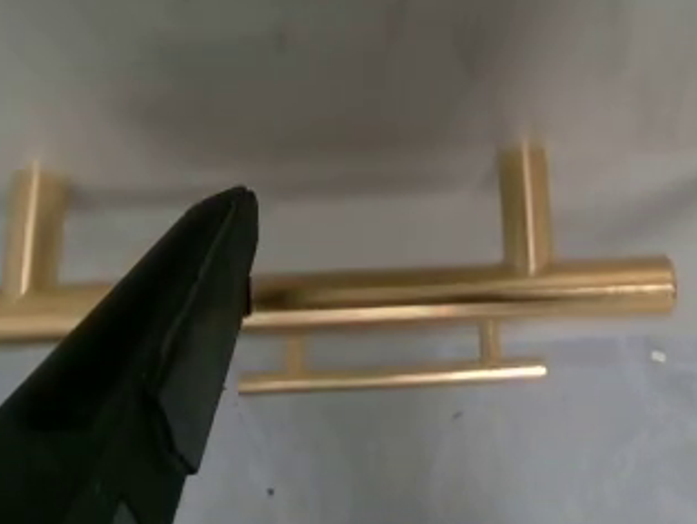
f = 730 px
* **point (511, 493) camera distance:** 48 centimetres
* **distance from point (511, 493) to point (266, 511):** 16 centimetres
* **point (448, 480) range from camera:** 49 centimetres
